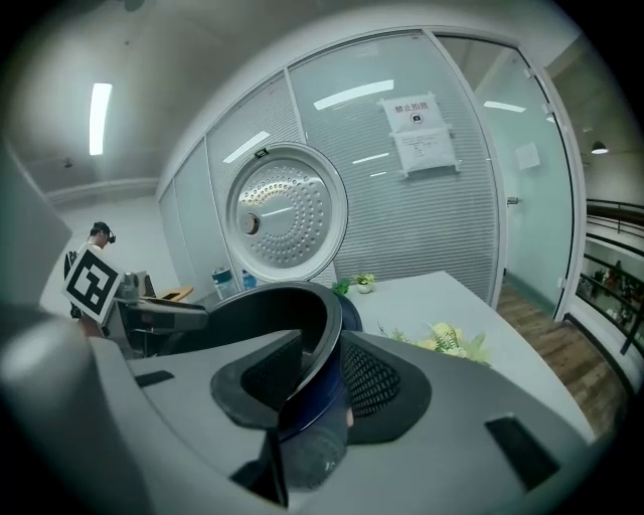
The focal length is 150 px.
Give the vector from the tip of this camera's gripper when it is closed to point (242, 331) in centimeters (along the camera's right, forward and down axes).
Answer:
(-11.2, 10.0, 6.4)

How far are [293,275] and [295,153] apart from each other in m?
0.22

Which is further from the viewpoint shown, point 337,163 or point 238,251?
point 337,163

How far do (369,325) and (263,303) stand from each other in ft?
1.09

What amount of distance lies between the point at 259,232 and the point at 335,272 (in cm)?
80.5

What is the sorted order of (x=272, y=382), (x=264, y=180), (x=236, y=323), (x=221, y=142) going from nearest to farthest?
(x=272, y=382), (x=236, y=323), (x=264, y=180), (x=221, y=142)

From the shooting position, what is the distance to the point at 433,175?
65.2 cm

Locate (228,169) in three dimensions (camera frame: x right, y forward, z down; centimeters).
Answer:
(-82.3, 115.4, -79.5)

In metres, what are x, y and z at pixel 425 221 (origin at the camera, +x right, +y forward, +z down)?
(0.602, 0.743, -0.195)

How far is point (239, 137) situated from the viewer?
1.02 meters

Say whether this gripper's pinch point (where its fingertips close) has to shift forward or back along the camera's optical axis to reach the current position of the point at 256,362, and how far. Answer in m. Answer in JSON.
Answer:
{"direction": "back", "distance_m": 0.047}

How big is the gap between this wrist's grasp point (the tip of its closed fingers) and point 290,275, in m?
0.18

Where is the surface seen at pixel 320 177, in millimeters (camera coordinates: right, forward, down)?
(3, 236, -132)

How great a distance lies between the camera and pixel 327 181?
0.760ft

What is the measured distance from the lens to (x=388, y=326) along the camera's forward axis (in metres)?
0.38

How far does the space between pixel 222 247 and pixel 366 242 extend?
1429mm

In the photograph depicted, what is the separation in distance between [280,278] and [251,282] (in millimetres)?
478

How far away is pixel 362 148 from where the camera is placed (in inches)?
29.48

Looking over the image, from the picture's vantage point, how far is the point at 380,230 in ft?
2.81

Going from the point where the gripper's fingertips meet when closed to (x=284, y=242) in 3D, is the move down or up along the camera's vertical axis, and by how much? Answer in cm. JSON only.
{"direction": "up", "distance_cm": 7.8}

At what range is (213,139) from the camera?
3.746ft

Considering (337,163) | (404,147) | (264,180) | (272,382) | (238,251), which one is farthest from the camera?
(337,163)

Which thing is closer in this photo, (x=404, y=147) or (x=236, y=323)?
(x=236, y=323)

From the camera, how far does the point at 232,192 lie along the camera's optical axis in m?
0.28

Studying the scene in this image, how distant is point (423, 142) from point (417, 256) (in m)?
0.66

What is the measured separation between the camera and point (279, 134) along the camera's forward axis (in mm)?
894

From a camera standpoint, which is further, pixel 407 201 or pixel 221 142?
pixel 221 142
